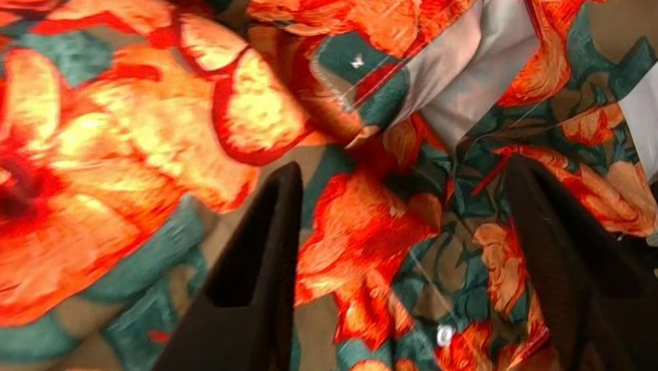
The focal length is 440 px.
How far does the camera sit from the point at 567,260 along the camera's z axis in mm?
89

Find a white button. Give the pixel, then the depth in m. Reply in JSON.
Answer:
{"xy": [445, 335], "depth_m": 0.249}

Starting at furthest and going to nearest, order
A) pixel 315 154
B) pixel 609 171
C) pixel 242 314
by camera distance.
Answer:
pixel 609 171 > pixel 315 154 > pixel 242 314

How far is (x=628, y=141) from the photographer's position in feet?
1.017

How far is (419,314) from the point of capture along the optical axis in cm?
24.0

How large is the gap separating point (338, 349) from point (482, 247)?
0.366 feet

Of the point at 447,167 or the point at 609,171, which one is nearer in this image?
the point at 447,167

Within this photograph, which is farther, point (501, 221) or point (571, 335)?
point (501, 221)

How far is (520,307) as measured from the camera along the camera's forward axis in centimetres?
28.9

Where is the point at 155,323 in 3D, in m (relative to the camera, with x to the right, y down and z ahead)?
(-0.070, 0.056, 0.180)

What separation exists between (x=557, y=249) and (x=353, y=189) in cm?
8.9

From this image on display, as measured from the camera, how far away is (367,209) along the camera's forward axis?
0.174 meters

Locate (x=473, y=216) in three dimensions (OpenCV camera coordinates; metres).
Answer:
(0.092, 0.020, 0.265)

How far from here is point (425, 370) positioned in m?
0.247

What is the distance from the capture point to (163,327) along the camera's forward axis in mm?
181

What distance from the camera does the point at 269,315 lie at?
0.277ft

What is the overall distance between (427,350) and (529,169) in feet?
0.549
